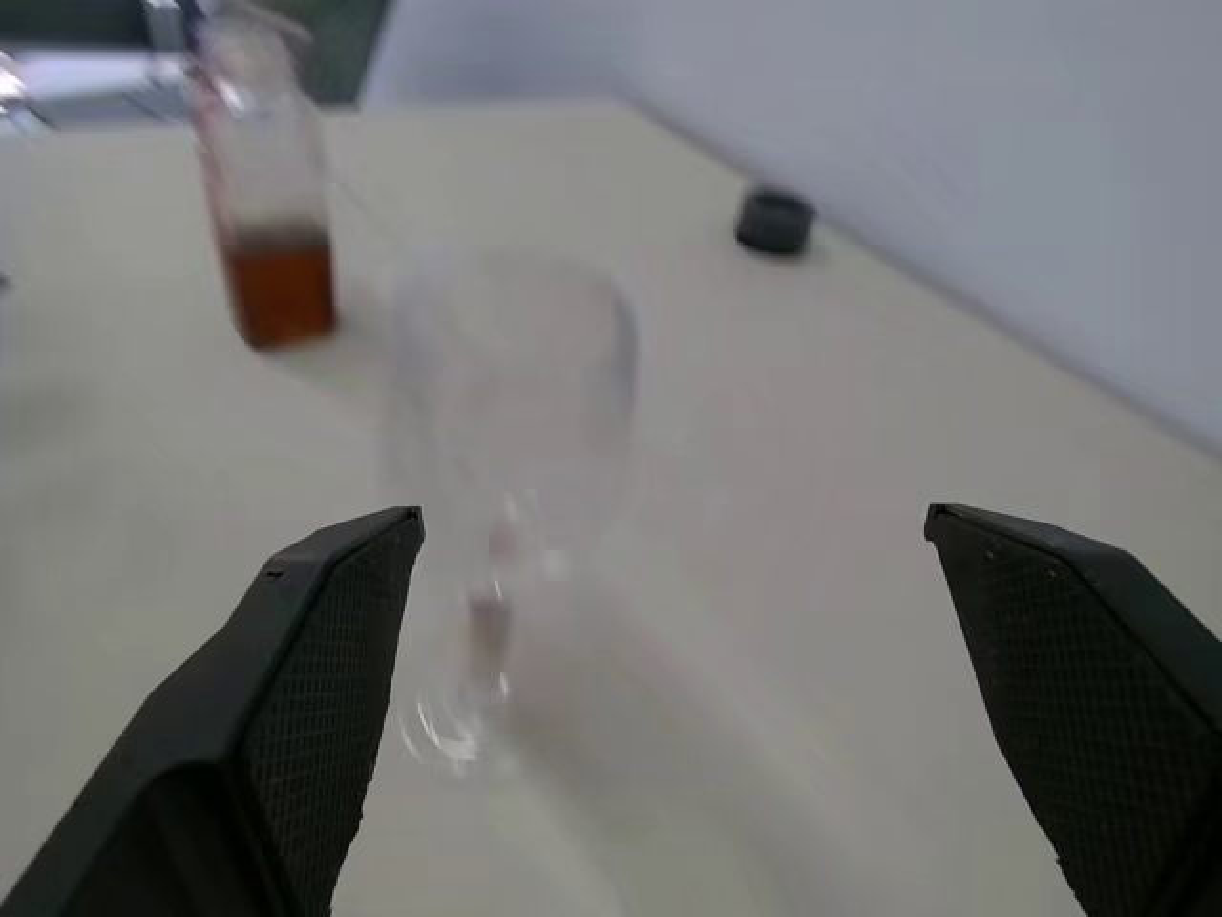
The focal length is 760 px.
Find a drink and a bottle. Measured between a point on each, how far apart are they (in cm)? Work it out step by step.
Drink: pixel (277, 272), depth ≈ 41.9 cm
Bottle: pixel (256, 123), depth ≈ 37.5 cm
Gap across the image ≈ 6.4 cm
Depth gap = 41.9 − 37.5 = 4.4 cm
Distance = √(gap across the image² + depth gap²) = √(6.4² + 4.4²) = 7.8 cm
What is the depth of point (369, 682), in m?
0.08
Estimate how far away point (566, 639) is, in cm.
32.0
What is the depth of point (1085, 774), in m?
0.07
